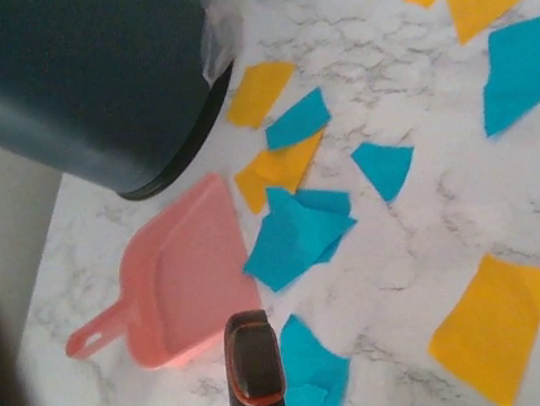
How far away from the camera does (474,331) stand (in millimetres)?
252

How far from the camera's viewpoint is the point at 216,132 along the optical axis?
1.582 ft

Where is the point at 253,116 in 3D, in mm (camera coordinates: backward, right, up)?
(-450, -14, 74)

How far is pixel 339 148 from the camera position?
363 millimetres

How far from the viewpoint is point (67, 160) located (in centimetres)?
47.8

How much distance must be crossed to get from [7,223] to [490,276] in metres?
0.709

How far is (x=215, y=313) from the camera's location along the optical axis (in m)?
0.404

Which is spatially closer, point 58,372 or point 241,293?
point 241,293

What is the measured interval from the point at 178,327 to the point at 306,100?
0.709ft

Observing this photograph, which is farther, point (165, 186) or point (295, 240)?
point (165, 186)

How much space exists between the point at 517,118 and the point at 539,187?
43mm

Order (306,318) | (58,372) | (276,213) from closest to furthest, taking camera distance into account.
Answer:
(306,318), (276,213), (58,372)

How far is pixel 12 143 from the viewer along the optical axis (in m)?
0.448

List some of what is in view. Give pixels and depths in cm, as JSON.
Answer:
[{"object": "pink dustpan", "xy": [188, 278], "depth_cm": 44.4}]

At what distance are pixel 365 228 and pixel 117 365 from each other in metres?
0.300

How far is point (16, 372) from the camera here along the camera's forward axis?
65.3 cm

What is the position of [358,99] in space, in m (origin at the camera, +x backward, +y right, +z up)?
(-0.365, 0.062, 0.072)

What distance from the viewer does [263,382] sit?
5.87 inches
